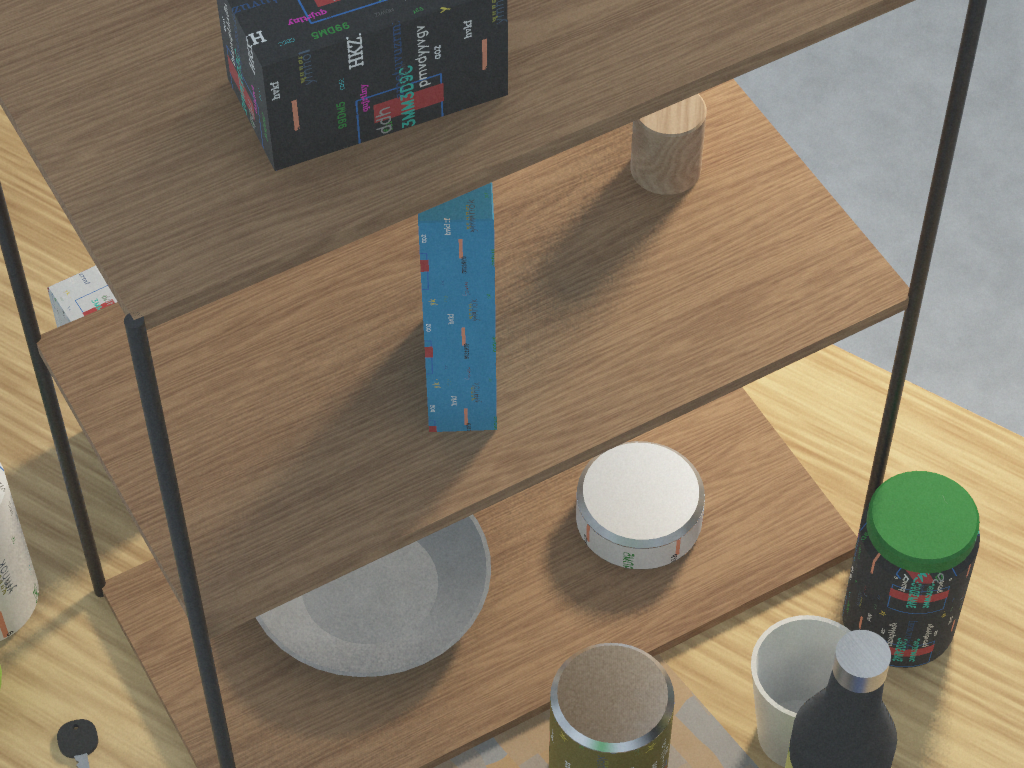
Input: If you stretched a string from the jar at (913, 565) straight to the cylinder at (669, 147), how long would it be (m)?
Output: 0.30 m
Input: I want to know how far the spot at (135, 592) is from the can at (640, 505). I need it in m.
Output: 0.34 m
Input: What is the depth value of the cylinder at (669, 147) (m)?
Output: 1.42 m
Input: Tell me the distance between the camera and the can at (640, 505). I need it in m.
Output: 1.60 m
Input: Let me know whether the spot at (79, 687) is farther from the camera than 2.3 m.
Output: no
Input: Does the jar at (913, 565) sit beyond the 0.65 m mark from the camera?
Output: yes
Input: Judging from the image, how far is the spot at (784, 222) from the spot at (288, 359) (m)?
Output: 0.31 m
